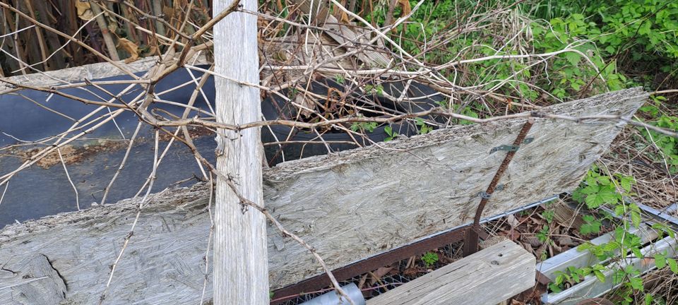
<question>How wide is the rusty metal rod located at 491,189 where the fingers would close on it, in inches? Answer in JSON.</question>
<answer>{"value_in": 0.9}</answer>
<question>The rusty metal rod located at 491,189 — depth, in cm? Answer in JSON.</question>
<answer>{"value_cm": 139.2}</answer>
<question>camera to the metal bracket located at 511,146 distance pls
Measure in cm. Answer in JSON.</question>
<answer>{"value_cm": 131.7}</answer>
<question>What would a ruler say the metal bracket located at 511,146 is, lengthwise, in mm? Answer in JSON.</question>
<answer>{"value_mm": 106}</answer>
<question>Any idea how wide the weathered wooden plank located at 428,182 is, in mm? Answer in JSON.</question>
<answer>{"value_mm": 213}</answer>
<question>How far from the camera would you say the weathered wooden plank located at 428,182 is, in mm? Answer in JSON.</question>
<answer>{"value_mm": 1299}</answer>
